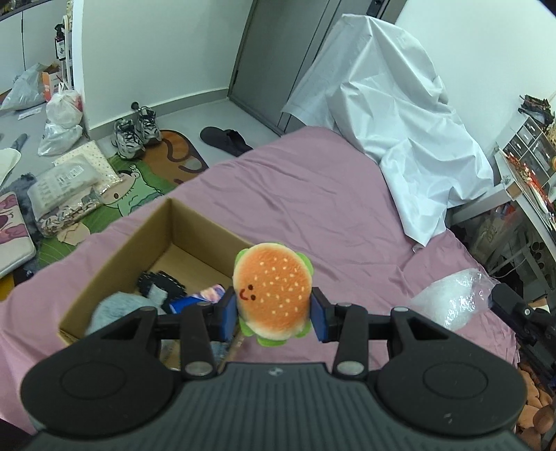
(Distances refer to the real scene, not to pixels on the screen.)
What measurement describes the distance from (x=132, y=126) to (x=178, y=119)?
34.8 centimetres

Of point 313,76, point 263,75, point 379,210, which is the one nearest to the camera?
point 379,210

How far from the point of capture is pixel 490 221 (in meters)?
0.720

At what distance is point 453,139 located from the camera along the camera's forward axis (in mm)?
592

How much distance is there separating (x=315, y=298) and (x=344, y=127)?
62.7 cm

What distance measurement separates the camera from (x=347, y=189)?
0.528 metres

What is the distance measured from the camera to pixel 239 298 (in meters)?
0.128

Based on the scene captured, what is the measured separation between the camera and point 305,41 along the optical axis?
1007mm

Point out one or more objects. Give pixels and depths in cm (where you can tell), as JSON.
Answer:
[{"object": "grey plush", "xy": [115, 307], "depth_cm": 21.5}, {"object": "burger toy", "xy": [273, 298], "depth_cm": 12.4}, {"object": "pink sheet", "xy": [295, 208], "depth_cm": 45.5}, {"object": "blue packet", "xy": [195, 298]}, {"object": "cardboard box", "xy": [115, 260], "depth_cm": 22.9}, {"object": "white cover", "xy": [400, 121], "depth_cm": 66.6}]

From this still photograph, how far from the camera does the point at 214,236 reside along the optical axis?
296 millimetres

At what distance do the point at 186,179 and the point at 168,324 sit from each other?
1.017m

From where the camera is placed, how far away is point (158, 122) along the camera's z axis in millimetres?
1192

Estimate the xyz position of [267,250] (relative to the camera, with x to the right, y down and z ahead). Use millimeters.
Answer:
(-4, 10, 137)

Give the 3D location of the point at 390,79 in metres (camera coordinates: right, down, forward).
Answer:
(0.360, -0.473, 0.645)

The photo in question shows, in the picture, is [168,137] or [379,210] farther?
[168,137]

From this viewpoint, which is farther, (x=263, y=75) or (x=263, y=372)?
(x=263, y=75)

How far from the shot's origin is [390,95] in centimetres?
65.6

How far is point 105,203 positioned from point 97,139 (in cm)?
44.6
